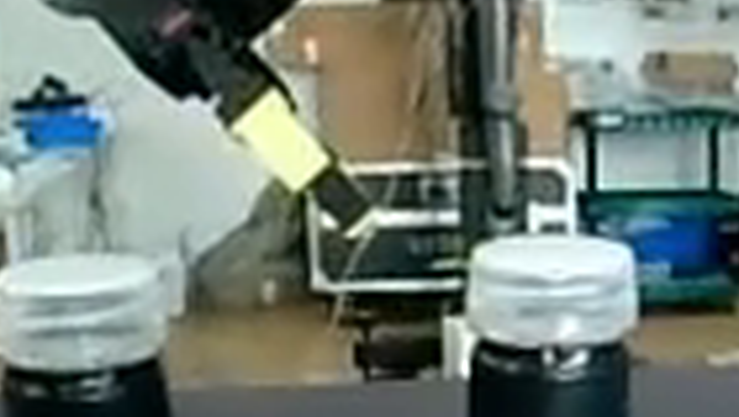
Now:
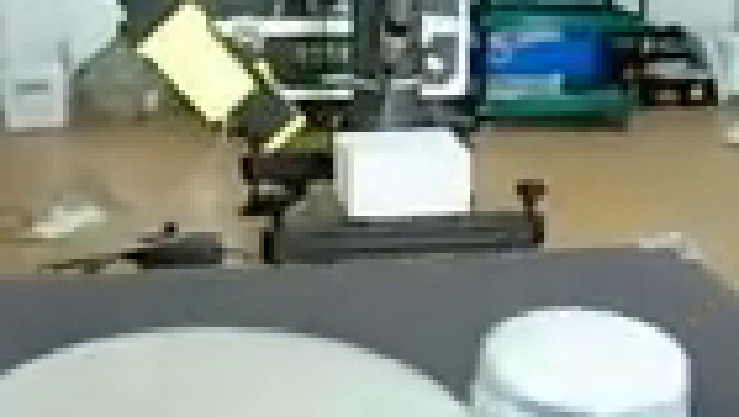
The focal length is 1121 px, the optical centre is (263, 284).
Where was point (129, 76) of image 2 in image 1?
[245, 264]
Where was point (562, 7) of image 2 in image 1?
[669, 194]
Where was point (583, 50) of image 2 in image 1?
[690, 236]
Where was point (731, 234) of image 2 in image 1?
out of view
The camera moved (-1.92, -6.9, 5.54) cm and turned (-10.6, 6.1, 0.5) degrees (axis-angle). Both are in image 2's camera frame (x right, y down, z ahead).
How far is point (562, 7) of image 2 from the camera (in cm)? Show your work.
Same point in image 1: (669, 194)
Lens distortion: too large to triangulate
Depth ≈ 417.5 cm
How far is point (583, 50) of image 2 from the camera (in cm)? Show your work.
Same point in image 1: (690, 236)
Lens distortion: too large to triangulate
Depth ≈ 411.5 cm
